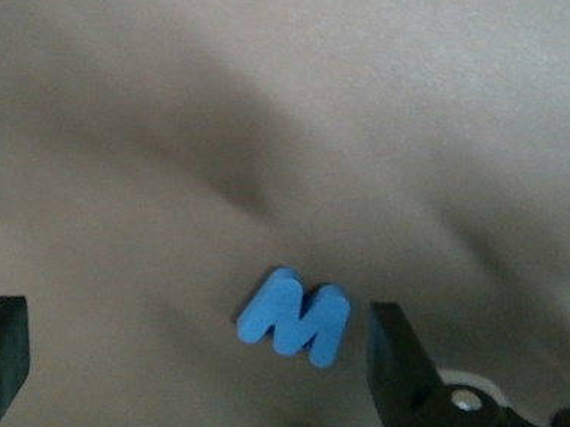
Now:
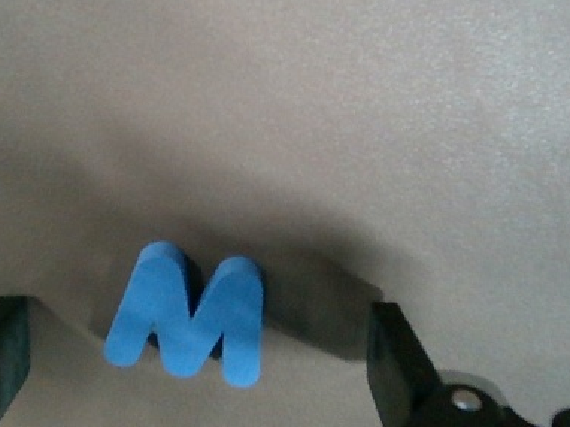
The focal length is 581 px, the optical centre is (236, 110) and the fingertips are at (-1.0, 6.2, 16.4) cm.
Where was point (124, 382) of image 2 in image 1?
[247, 352]
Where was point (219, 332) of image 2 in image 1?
[315, 331]
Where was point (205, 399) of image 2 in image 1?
[296, 372]
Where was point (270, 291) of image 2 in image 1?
[354, 309]
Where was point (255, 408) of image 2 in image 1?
[321, 381]
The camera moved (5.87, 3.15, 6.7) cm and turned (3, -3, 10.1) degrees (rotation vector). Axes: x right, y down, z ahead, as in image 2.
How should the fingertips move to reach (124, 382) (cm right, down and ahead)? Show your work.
In image 1: (247, 352)
Lens distortion: small
Without the rotation = (247, 352) rotated by (-3, 3, -10.1) degrees = (324, 381)
Disparity in x = 324 - 124 = 200 px
Pixels from centre = 324 - 236 = 88 px
Depth = (focal length * move right - pixels from centre * move ahead) / disparity = (581 * 5.87 - 88 * 6.7) / 200 = (3410.47 - 589.6) / 200 = 2820.87 / 200 = 14.1 cm
Right of the camera = (x - centre x) * depth / focal length = (124 - 236) * 14.1 / 581 = -2.7 cm
Down from the camera = (y - centre y) * depth / focal length = (382 - 110) * 14.1 / 581 = 6.6 cm
From the fingertips = (right, down, depth) - fingertips = (-2.7, 6.6, 14.1) - (-1.0, 6.2, 16.4) = (-1.7, 0.4, -2.3) cm
Is that point where the fingertips would close? yes
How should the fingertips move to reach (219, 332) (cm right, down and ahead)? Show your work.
In image 1: (315, 331)
Lens distortion: small
Without the rotation = (315, 331) rotated by (-3, 3, -10.1) degrees = (390, 348)
Disparity in x = 390 - 219 = 171 px
Pixels from centre = 390 - 236 = 154 px
Depth = (focal length * move right - pixels from centre * move ahead) / disparity = (581 * 5.87 - 154 * 6.7) / 171 = (3410.47 - 1031.8) / 171 = 2378.67 / 171 = 13.9 cm
Right of the camera = (x - centre x) * depth / focal length = (219 - 236) * 13.9 / 581 = -0.4 cm
Down from the camera = (y - centre y) * depth / focal length = (332 - 110) * 13.9 / 581 = 5.3 cm
From the fingertips = (right, down, depth) - fingertips = (-0.4, 5.3, 13.9) - (-1.0, 6.2, 16.4) = (0.6, -0.9, -2.5) cm
Is that point where the fingertips would close? maybe
